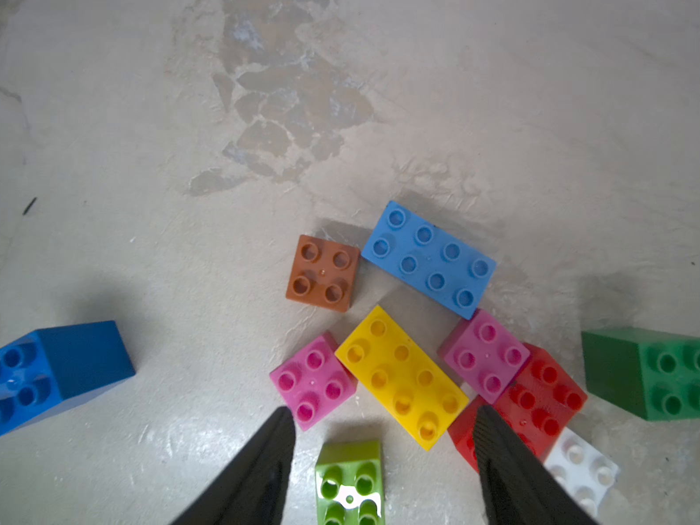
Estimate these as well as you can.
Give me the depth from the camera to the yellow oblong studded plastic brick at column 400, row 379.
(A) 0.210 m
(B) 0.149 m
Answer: B
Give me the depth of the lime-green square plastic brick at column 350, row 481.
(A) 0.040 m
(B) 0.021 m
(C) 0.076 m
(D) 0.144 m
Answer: D
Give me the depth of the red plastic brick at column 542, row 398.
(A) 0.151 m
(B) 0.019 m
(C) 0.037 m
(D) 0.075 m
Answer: A
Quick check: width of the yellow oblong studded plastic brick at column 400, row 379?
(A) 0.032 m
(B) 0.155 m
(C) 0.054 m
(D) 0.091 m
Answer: A
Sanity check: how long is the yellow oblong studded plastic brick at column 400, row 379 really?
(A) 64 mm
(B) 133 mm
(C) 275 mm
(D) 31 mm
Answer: A
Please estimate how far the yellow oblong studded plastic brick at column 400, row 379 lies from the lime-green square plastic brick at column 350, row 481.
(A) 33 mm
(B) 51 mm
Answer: B
